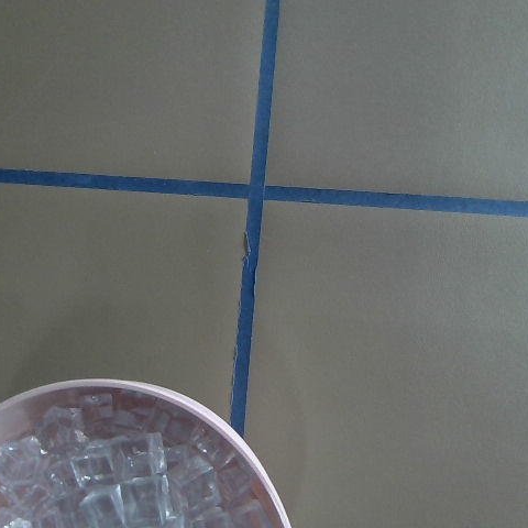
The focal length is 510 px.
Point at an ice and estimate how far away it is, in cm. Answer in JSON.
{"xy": [17, 461], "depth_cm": 29.2}
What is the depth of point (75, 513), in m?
0.287
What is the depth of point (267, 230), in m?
0.344
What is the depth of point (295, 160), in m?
0.345
